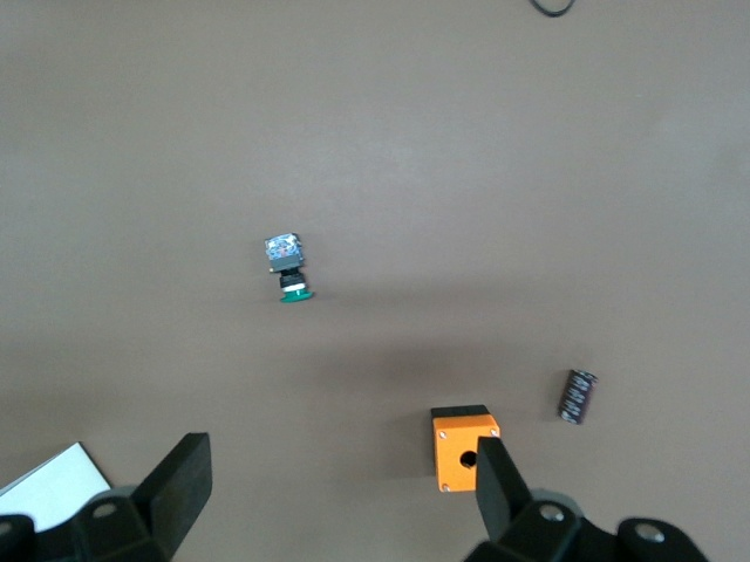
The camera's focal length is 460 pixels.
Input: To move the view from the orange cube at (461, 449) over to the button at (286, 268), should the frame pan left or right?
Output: Left
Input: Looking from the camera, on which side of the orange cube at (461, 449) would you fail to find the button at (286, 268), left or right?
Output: Right
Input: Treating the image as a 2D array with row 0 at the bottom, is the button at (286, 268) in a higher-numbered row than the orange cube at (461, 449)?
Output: Yes
